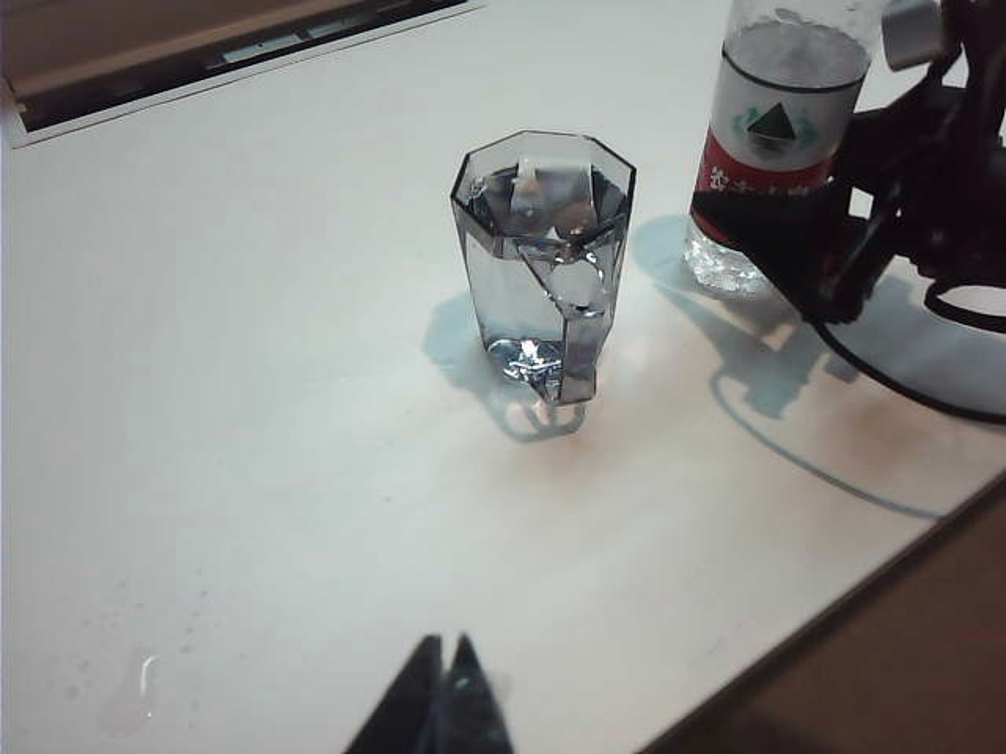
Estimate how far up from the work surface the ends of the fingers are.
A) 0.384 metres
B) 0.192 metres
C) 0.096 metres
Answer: B
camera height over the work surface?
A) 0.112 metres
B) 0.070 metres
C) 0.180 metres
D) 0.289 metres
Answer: D
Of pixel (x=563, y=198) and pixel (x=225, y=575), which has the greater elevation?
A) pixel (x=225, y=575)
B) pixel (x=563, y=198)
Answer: B
